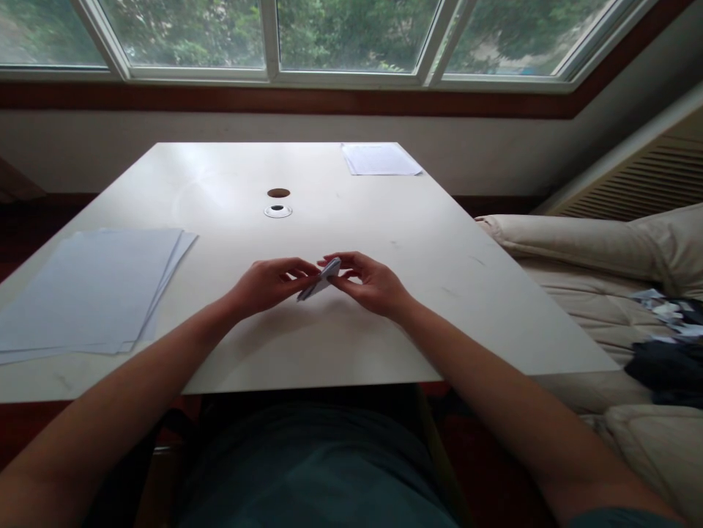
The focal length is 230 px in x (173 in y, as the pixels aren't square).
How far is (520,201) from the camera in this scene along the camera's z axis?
2.329 meters

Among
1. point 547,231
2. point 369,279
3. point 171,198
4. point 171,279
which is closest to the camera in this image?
point 369,279

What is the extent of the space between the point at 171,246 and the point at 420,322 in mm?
462

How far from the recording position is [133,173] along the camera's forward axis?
0.561 metres

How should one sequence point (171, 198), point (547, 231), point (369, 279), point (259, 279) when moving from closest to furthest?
point (259, 279)
point (369, 279)
point (171, 198)
point (547, 231)

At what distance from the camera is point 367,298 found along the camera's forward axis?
298 mm

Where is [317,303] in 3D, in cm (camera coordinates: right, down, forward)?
(-5.7, 8.3, 35.6)

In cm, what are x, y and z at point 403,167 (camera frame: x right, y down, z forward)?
(15.2, -39.5, 75.7)

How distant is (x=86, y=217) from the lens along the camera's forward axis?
1.359 ft

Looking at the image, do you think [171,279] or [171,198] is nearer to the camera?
[171,279]

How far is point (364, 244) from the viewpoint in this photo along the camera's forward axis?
0.478m

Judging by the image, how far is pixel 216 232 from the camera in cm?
43.9

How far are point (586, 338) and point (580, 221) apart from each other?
0.920 meters

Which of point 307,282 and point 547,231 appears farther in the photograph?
point 547,231

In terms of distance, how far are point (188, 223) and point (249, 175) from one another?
296mm

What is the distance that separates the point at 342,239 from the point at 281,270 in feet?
0.731

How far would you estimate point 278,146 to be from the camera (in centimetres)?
79.8

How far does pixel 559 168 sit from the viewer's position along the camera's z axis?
1.937m

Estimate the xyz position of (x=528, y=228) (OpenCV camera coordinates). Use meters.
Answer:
(0.657, -0.177, 1.031)

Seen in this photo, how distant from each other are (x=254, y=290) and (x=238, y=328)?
0.093 meters

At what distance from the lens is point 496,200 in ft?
7.409

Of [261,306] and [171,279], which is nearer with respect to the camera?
[261,306]

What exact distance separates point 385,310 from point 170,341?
0.832ft
